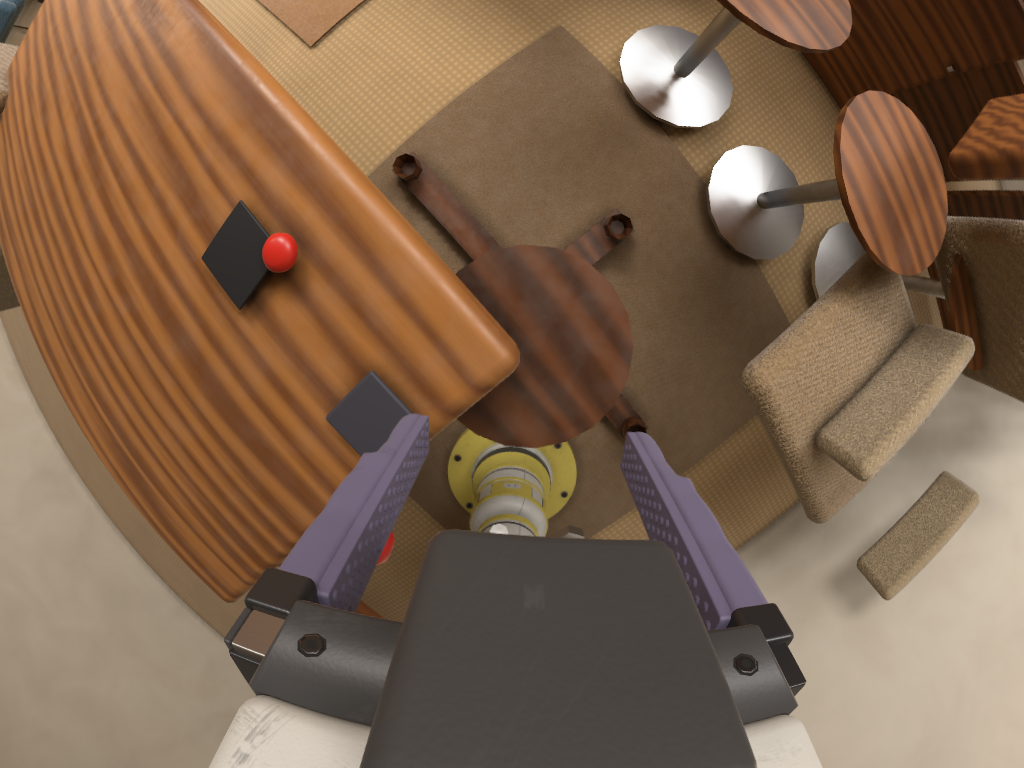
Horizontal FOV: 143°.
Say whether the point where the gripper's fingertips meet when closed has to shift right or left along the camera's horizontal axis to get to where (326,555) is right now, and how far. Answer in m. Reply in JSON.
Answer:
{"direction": "left", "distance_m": 0.047}

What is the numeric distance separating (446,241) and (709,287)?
2.625 ft

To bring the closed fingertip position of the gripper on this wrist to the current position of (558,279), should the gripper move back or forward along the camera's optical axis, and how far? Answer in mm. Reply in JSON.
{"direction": "forward", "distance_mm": 303}

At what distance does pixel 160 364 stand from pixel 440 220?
2.642 ft

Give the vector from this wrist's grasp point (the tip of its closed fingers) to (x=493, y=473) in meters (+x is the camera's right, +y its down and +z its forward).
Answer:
(-0.059, 0.231, 0.981)

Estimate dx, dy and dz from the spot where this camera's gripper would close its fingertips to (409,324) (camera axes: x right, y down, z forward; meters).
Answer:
(-0.117, -0.089, 0.264)

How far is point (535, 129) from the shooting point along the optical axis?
39.85 inches

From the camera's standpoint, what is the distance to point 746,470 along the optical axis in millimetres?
1325

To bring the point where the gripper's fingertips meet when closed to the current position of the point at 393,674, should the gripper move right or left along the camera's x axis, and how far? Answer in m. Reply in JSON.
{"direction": "left", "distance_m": 0.016}

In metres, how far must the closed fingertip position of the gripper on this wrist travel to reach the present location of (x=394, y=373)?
0.316

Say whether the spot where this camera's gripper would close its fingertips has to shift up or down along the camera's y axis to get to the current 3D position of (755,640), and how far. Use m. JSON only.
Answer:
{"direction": "down", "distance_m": 0.019}

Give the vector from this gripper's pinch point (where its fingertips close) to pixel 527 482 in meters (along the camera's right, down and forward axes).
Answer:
(0.036, 0.245, 0.929)

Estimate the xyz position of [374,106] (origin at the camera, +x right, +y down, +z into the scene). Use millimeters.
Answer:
(-420, -848, 1003)

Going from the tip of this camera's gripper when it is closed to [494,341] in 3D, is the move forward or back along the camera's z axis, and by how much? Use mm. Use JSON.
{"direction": "forward", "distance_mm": 270}

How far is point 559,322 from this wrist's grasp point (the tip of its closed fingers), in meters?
0.337

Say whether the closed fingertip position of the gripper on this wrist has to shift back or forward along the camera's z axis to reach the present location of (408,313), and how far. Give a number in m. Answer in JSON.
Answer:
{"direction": "forward", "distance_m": 0.261}

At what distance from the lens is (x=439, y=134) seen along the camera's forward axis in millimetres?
1023

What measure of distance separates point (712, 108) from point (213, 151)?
3.989 ft

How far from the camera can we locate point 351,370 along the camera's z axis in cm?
44.9

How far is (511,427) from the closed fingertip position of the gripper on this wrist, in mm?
363
